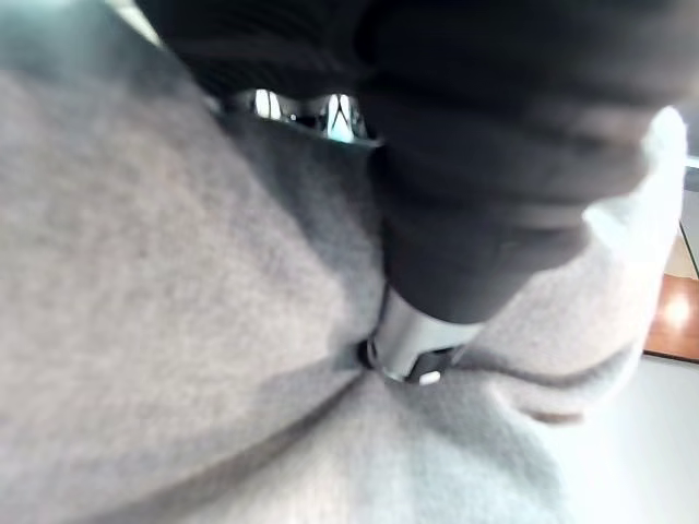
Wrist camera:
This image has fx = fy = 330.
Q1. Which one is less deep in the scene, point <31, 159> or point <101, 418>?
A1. That's point <31, 159>.

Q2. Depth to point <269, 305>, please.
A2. Point <269, 305> sits about 0.091m away.

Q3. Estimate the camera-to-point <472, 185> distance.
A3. Approximately 0.051m.

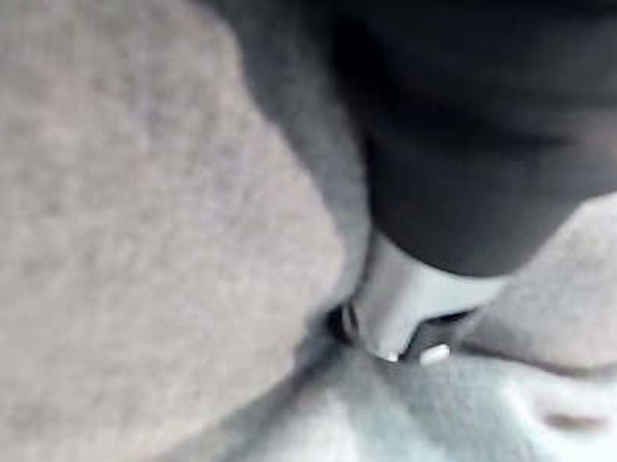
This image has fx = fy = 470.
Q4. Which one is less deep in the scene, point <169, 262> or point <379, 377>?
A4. That's point <169, 262>.

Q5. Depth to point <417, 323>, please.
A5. Point <417, 323> sits about 0.080m away.

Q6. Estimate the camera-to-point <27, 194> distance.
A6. Approximately 0.052m.

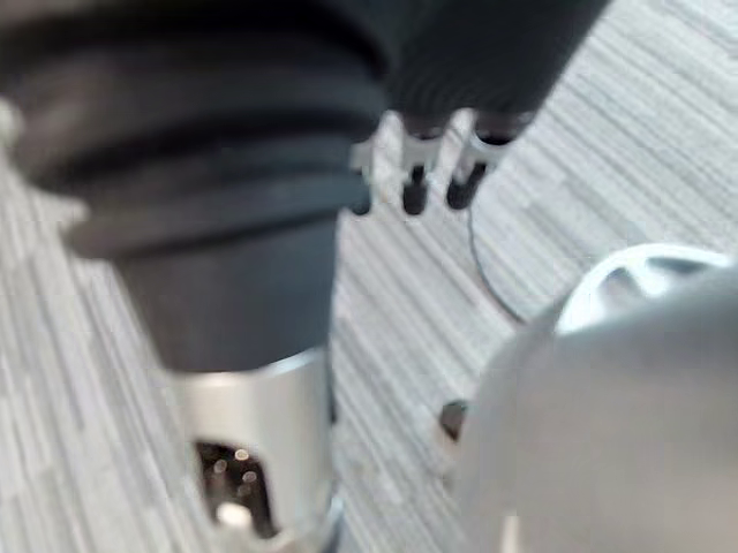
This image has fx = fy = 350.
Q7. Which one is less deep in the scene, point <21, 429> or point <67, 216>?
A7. That's point <21, 429>.

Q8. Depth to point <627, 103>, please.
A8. Point <627, 103> sits about 0.568m away.

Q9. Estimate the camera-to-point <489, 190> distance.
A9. Approximately 0.617m.

